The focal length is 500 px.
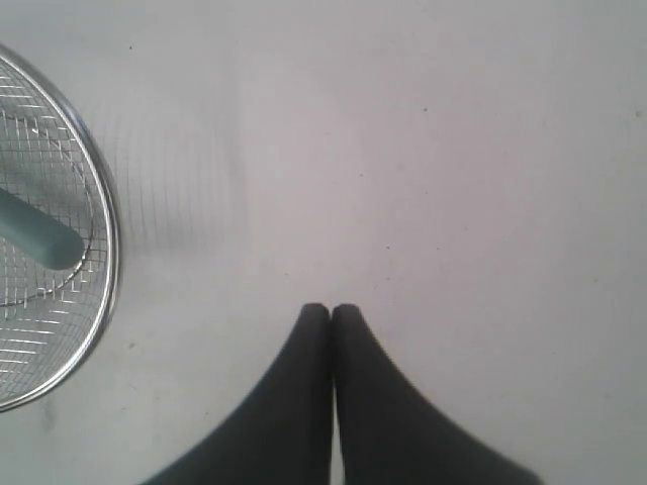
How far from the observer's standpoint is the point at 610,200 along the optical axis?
0.835ft

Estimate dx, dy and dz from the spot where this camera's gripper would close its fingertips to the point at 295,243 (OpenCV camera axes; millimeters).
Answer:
(-16, -21, 159)

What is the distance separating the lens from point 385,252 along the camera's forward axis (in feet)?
0.897

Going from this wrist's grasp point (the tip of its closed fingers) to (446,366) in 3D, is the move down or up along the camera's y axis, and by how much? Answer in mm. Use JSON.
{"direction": "down", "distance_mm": 48}

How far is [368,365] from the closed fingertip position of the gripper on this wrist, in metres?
0.033

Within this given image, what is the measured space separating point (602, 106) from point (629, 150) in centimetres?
2.6

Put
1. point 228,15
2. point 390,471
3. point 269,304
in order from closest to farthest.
point 390,471 < point 228,15 < point 269,304

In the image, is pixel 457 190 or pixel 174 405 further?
pixel 174 405

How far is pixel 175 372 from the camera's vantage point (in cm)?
30.3

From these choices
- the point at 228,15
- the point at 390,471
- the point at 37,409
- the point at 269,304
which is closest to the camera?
the point at 390,471

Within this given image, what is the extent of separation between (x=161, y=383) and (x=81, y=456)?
0.078 meters

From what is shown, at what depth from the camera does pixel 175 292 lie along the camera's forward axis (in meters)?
0.294

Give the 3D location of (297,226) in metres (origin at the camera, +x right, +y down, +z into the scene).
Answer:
(-0.014, 0.003, 0.277)

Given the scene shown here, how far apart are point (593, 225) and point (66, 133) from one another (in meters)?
0.288

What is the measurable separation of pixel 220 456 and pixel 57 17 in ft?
0.927

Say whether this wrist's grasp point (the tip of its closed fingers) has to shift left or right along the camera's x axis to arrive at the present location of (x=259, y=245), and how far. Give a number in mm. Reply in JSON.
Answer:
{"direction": "left", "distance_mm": 37}

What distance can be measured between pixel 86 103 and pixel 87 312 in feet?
0.403

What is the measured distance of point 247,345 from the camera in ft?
0.966

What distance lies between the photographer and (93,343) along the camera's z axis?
9.27 inches

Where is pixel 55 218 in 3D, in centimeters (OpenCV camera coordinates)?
(-14.9, -0.1, 28.1)

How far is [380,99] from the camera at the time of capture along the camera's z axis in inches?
10.20

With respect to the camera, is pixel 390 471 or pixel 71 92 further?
pixel 71 92

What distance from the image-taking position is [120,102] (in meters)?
0.276

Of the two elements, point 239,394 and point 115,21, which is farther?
point 239,394

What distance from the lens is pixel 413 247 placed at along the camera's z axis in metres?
0.271

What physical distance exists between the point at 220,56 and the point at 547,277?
20.9 centimetres

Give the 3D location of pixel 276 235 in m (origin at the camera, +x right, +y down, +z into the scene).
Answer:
(-0.026, 0.008, 0.280)
